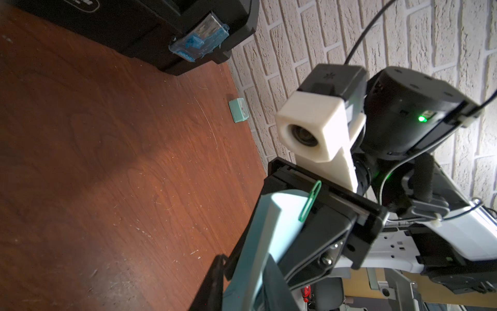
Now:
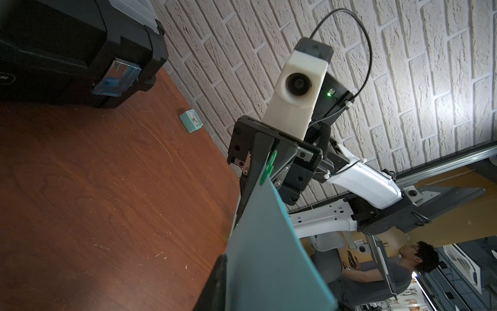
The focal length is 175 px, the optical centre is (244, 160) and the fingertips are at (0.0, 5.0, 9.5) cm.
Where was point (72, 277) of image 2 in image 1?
[110, 264]
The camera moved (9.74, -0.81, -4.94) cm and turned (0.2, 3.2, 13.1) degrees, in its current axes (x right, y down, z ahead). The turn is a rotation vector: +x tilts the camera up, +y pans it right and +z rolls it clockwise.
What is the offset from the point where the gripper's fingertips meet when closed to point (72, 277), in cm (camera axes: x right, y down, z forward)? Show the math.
Same point in image 1: (110, 264)
Lens distortion: small
Without the rotation = (110, 264) rotated by (-0.2, -3.2, -13.1) degrees = (122, 299)
Parallax in x = 122 − 72 = 50 px
Pixels from centre = 122 − 244 = -122 px
Depth = (focal length × move right − pixels from centre × move ahead) / parallax = (175 × 9.74 − (-122) × (-4.94)) / 50 = (1704.5 − 602.68) / 50 = 1101.82 / 50 = 22.0 cm
Right of the camera ≈ -21.8 cm
Down from the camera ≈ 13.8 cm
Offset = (right, down, depth) − fingertips = (-21.8, 13.8, 22.0) − (0.0, 5.0, 9.5) = (-21.8, 8.8, 12.5) cm
Between the fingers? no
